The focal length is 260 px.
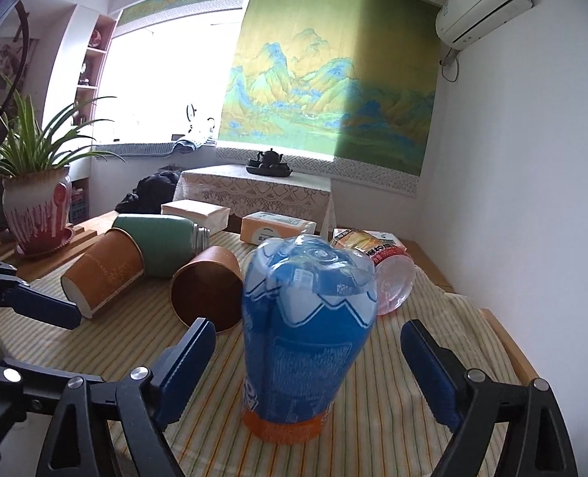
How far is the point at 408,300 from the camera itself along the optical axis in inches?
12.63

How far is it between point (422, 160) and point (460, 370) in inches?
71.44

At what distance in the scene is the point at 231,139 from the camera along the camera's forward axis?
1701 millimetres

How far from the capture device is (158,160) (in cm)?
178.5

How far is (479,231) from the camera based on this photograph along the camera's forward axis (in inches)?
37.51

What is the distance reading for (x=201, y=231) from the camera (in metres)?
0.297

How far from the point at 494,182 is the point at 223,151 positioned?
5.501 feet

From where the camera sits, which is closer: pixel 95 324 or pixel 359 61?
pixel 95 324

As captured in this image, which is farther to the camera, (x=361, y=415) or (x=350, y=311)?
(x=361, y=415)

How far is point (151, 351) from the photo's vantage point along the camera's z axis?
18.1cm

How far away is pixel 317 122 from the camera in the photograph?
1590 millimetres

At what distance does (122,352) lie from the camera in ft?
0.556

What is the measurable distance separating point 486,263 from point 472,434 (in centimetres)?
113.8

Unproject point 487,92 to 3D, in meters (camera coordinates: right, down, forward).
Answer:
(0.983, -0.781, 0.875)

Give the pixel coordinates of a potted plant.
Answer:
(37, 207)

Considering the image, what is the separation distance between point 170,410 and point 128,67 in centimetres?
308.8

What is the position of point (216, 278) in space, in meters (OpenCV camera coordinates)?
(-0.076, 0.039, 0.240)

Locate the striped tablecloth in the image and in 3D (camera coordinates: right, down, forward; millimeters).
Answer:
[389,452], at (65, 149, 121)
